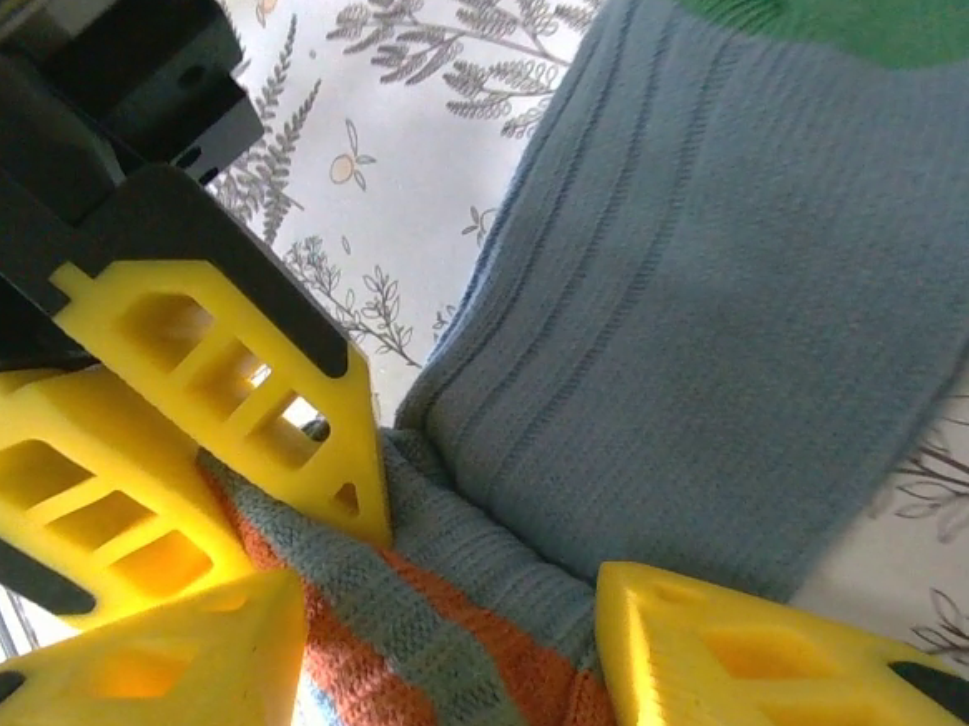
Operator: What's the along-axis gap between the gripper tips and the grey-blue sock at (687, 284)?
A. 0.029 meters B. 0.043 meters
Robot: A.
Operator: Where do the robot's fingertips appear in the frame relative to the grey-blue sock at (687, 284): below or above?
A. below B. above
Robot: A.
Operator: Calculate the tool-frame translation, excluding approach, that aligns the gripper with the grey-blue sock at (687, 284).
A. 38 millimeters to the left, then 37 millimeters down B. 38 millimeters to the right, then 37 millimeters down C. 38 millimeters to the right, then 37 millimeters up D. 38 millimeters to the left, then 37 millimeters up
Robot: C.
